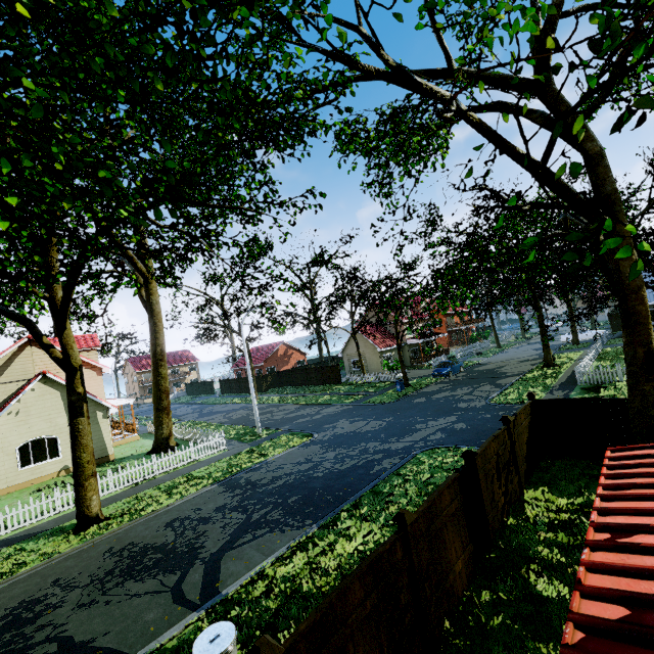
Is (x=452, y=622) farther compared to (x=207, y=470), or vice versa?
(x=207, y=470)

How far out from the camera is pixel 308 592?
720 centimetres

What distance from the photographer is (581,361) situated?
22.4 m

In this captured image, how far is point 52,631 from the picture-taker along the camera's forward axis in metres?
7.54

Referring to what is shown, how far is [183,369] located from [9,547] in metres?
65.7

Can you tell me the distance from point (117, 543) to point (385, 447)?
36.2 feet

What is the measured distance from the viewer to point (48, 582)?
9.49m

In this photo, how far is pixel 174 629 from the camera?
697cm

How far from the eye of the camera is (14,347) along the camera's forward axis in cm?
2312

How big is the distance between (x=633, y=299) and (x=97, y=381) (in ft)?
106

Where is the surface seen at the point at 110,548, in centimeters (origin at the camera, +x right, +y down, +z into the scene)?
(-716, 733, 1084)

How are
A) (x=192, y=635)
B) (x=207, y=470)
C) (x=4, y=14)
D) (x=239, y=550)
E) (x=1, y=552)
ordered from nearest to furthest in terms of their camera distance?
(x=4, y=14) < (x=192, y=635) < (x=239, y=550) < (x=1, y=552) < (x=207, y=470)

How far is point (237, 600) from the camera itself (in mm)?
7453

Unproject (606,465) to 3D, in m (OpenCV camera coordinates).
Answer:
(2.74, 1.36, 3.21)

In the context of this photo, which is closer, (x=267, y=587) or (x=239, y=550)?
(x=267, y=587)

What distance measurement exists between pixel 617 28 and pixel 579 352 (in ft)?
124

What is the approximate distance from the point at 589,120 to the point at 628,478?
14.9 metres

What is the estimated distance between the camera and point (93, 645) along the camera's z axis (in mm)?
6918

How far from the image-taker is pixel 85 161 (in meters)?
3.33

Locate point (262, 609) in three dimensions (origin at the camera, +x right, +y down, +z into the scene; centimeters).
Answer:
(-135, 587, 679)

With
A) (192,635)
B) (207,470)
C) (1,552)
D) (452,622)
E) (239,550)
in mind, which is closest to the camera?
(452,622)

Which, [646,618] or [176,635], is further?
[176,635]

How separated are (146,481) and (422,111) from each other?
779 inches
